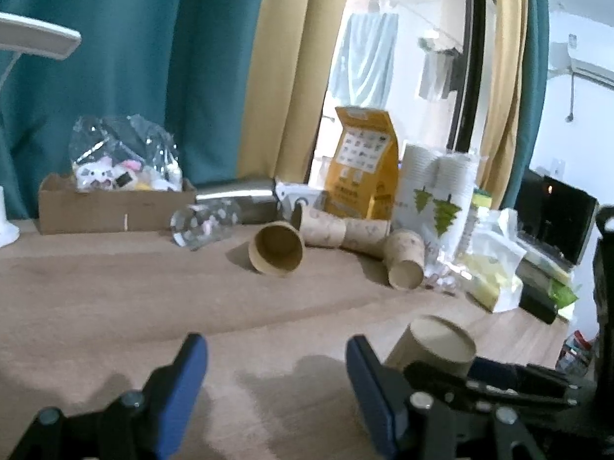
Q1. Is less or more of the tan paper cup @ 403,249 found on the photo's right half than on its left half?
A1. more

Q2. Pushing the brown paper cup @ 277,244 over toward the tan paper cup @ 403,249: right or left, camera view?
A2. right

